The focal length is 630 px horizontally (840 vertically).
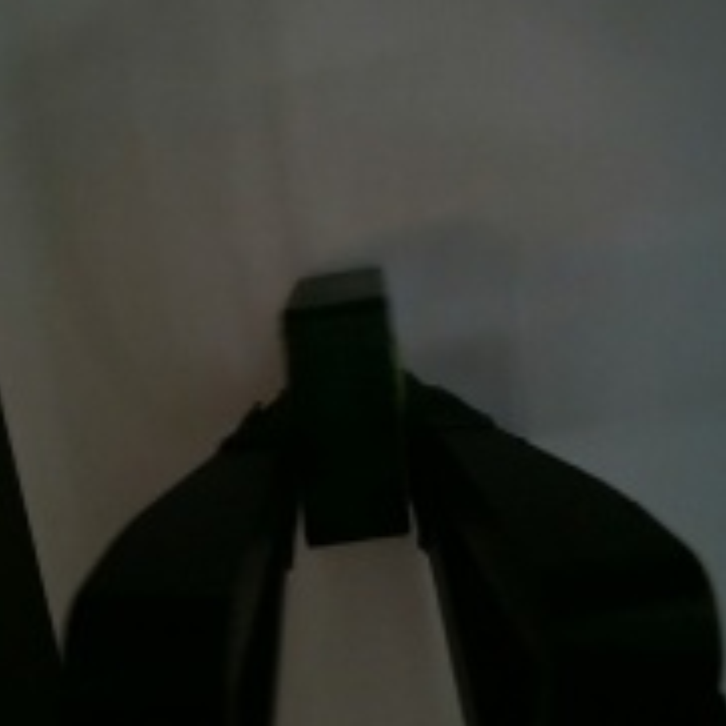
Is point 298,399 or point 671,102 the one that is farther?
point 671,102

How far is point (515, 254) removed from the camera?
15.8 cm

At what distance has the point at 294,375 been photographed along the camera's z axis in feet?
0.40

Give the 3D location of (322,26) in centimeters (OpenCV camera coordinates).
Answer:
(-1.0, -6.2, 15.2)

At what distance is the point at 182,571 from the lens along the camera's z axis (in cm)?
7.8

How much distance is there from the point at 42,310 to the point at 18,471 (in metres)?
0.04

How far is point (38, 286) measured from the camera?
0.16 meters

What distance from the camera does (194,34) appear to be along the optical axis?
0.15m

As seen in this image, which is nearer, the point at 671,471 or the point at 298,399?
the point at 298,399

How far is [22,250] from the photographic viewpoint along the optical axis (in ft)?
0.53

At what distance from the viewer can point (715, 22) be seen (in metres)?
0.15

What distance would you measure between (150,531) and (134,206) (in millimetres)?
93

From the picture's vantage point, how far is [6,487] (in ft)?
0.56

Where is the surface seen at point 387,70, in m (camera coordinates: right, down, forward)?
(0.006, -0.054, 0.153)

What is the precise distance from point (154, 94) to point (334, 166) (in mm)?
48

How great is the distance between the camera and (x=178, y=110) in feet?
0.51

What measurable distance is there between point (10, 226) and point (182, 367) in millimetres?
55

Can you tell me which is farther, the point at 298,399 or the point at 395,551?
the point at 395,551

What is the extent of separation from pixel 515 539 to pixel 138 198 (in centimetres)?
11.9

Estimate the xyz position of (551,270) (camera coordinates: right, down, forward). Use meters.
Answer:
(0.046, -0.017, 0.159)

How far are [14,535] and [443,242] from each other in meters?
0.13
